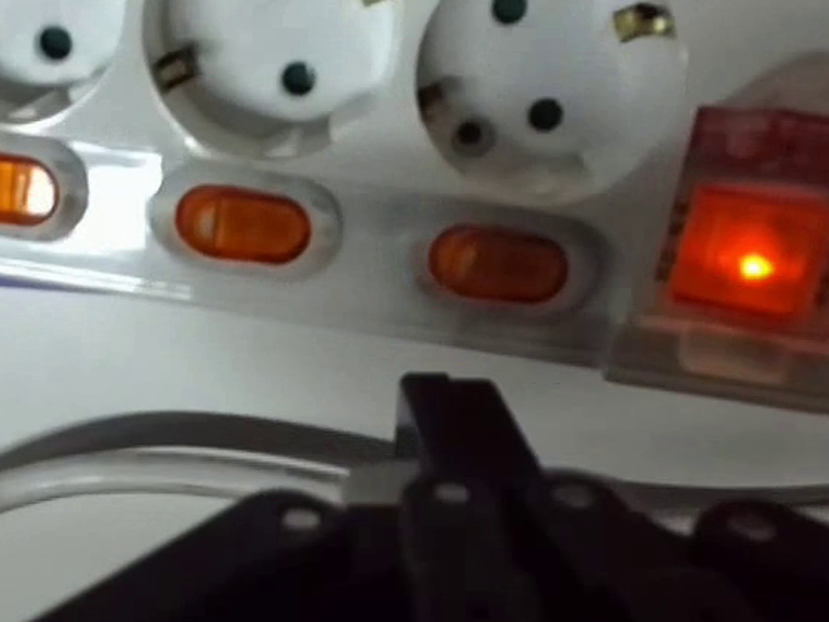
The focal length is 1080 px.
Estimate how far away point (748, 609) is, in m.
0.099
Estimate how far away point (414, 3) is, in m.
0.162
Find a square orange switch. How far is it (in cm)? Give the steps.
Pixel: (761, 229)
Opposite edges: (680, 237), (828, 261)
Apparent size = sqrt((828 - 680)^2 + (261 - 237)^2) = 150 px
True size: about 2.3 cm
Distance from the camera = focal length * true size / apparent size = 1080 * 2.3 / 150 = 16.6 cm
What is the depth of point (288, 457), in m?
0.234
